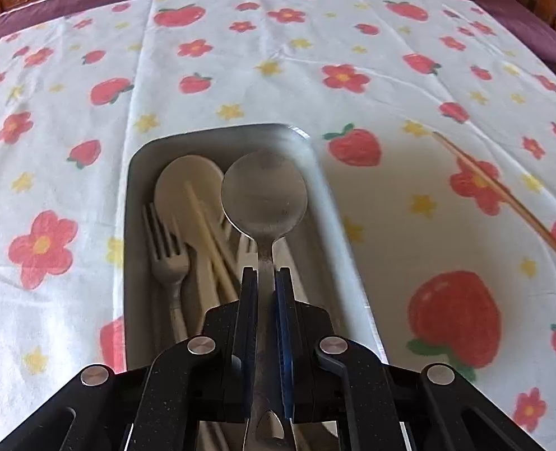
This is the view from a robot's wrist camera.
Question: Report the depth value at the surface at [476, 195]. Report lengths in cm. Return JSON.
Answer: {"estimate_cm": 27.3}

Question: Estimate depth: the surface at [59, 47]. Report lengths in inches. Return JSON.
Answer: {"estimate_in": 15.3}

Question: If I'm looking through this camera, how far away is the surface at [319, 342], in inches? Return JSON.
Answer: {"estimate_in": 3.3}

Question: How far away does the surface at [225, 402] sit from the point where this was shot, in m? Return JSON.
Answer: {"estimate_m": 0.070}

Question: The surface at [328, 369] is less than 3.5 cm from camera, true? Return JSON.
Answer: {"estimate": false}

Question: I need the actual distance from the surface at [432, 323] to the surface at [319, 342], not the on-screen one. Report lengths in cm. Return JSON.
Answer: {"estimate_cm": 16.5}

